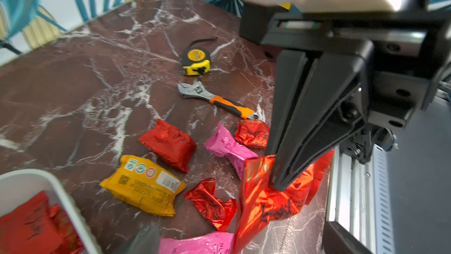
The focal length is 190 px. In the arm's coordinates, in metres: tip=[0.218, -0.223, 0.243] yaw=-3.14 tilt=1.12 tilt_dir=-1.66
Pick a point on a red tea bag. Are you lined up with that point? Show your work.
Red tea bag: at (266, 204)
Where the gripper would land if lowered straight down: (235, 234)
Offset right in the image ~ 0.018 m
Offset up in the image ~ 0.015 m
Image right, in the arm's axes = (cos(yaw), sin(yaw)) = (cos(-3.14), sin(-3.14)) = (-1.000, -0.002)
Image up, in the arm's axes = (-sin(yaw), cos(yaw)) = (0.002, -1.000)
Move = offset right * image right + offset up * image up = 0.018 * (-1.000, -0.002) + 0.015 * (0.002, -1.000) = (-0.018, -0.015) m
Target = tip + move = (0.218, -0.223) + (-0.018, -0.015) = (0.200, -0.238) m
Length of the move = sqrt((-0.018)**2 + (-0.015)**2) = 0.023 m
Lined up (within 0.02 m)? 0.023 >= 0.02, so no
